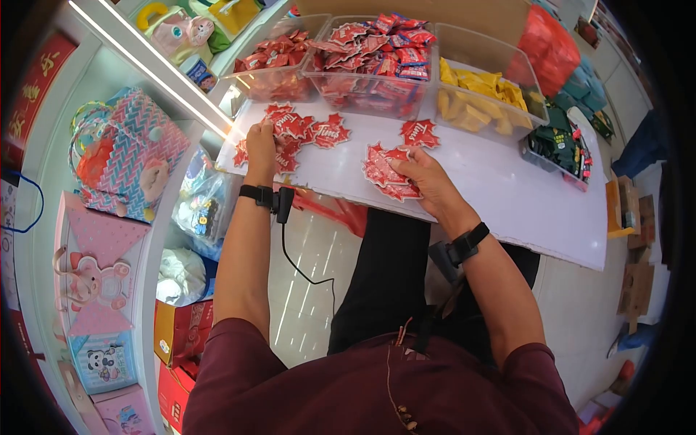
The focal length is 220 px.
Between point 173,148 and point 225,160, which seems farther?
point 225,160

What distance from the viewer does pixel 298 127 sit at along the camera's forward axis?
0.460 metres

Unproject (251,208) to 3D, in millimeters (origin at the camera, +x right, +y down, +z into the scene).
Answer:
(-139, -12, 355)

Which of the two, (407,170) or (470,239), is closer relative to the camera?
(470,239)

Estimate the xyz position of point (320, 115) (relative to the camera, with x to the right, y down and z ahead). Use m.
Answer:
(-0.033, -0.242, 0.503)

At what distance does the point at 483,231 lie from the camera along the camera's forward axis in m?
0.280

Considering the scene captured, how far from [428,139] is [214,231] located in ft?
2.082

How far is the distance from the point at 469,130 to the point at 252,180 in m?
0.470

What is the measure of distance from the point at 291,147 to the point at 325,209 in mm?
328

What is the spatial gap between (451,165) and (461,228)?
0.192 meters

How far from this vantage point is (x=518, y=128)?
335 millimetres

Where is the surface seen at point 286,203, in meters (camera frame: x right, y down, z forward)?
(-0.090, -0.023, 0.413)

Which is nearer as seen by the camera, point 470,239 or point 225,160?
point 470,239

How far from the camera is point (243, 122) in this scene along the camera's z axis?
0.564 metres

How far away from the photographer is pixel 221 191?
2.156ft

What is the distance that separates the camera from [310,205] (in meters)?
0.798

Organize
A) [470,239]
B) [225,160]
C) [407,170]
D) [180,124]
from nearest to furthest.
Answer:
1. [470,239]
2. [407,170]
3. [180,124]
4. [225,160]

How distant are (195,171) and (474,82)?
77.7 cm

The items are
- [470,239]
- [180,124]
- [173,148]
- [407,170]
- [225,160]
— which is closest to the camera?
[470,239]

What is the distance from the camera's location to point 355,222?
29.38 inches

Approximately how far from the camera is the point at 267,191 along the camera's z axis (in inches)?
15.13

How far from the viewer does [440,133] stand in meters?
0.429

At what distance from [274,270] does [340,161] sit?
905mm
